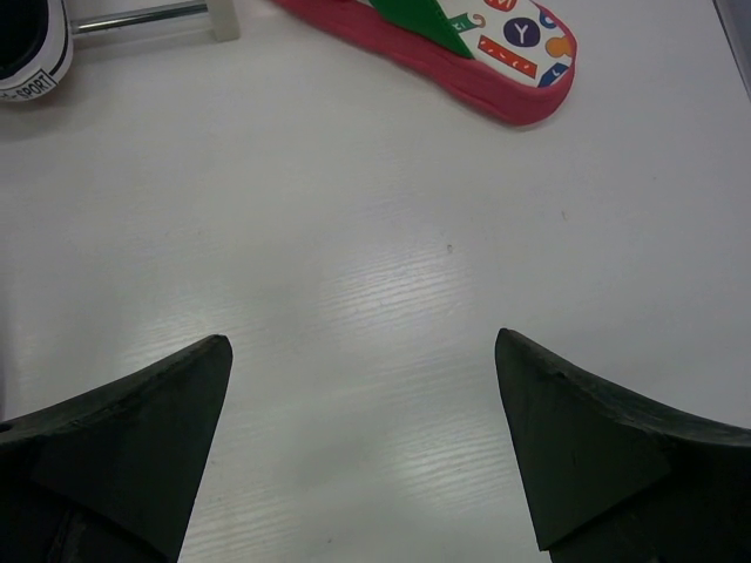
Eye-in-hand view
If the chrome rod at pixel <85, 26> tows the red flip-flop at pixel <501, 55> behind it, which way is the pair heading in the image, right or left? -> left
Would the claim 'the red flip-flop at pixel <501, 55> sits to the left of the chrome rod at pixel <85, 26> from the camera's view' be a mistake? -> yes
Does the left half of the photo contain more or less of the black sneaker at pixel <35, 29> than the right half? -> more
